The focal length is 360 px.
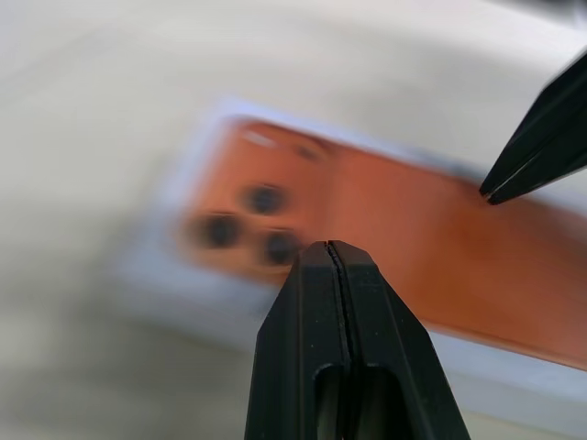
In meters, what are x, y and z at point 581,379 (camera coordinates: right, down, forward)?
(0.086, 0.047, 0.107)

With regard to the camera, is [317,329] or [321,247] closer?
[317,329]

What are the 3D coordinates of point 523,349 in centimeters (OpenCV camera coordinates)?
(6.5, 3.7, 10.1)

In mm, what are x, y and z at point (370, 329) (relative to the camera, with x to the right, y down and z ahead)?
(13, 19, 62)

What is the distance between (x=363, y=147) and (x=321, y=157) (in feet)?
0.057

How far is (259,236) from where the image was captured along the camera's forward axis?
0.110 meters

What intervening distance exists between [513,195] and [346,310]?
0.092m

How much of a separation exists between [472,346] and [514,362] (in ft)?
0.050

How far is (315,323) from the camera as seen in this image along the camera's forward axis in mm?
62

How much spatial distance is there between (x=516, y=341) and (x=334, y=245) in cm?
6.1

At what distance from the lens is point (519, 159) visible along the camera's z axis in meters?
0.118

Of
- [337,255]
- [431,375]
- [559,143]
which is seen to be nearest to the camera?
[431,375]

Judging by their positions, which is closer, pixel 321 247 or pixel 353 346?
pixel 353 346

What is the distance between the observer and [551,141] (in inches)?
4.43

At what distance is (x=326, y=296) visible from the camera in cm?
6.7

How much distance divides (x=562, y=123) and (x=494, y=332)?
0.224ft

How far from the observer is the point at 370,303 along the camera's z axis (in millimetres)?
66

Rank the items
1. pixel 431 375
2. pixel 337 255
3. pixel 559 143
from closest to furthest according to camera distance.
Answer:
pixel 431 375
pixel 337 255
pixel 559 143

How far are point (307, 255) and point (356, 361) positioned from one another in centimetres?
2.9

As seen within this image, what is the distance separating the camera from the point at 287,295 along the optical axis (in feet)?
0.228

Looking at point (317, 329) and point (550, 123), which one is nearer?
point (317, 329)

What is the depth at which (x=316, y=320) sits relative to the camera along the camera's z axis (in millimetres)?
62

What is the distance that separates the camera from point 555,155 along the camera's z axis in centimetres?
11.3
